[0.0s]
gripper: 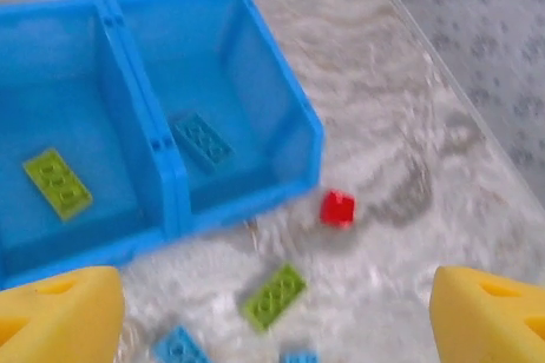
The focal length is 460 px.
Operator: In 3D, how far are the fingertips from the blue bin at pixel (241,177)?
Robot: Around 42.3 cm
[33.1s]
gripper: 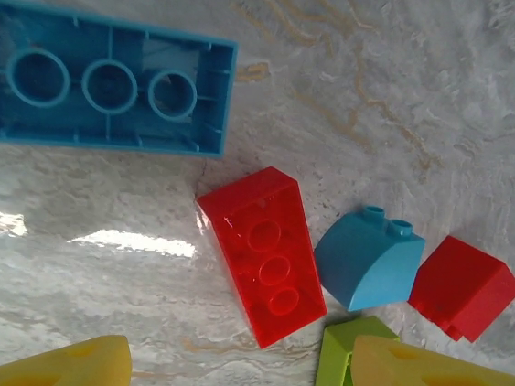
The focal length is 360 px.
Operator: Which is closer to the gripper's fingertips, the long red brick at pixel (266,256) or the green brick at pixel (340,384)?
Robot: The long red brick
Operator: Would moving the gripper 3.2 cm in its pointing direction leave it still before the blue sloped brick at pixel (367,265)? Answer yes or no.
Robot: Yes
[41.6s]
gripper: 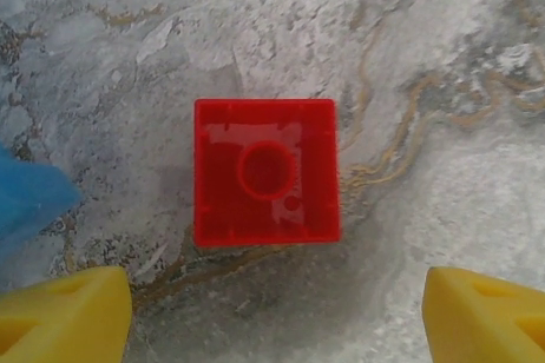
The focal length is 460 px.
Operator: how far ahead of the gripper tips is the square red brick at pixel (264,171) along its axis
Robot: Around 2.0 cm
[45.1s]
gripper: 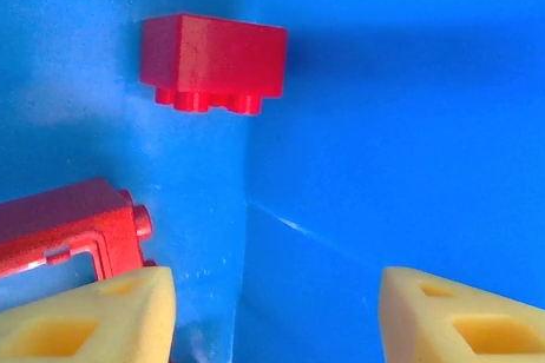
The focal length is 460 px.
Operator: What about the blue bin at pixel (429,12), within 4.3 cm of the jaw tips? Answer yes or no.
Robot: No
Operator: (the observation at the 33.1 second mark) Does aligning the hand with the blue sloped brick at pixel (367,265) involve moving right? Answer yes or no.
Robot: Yes
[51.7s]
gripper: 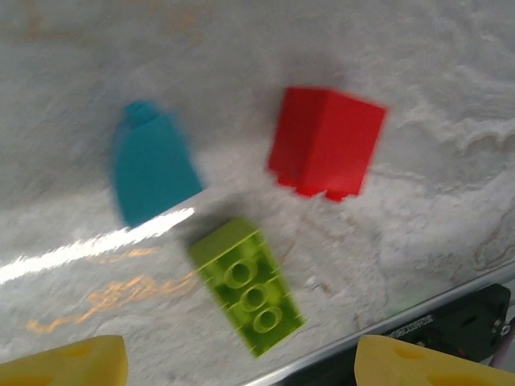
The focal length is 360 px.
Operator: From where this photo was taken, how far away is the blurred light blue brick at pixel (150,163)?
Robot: Around 11.5 cm
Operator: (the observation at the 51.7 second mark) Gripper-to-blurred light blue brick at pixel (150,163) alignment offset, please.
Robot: Left: 2.9 cm, up: 3.8 cm
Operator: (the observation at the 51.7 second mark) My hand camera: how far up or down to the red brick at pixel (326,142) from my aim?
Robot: Up: 3.9 cm
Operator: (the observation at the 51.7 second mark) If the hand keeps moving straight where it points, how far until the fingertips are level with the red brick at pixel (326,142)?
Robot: Around 6.9 cm
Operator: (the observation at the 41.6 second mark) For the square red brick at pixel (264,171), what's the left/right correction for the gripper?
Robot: Left: 0.3 cm
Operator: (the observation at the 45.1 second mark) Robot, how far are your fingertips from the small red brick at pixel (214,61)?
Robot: Around 5.6 cm
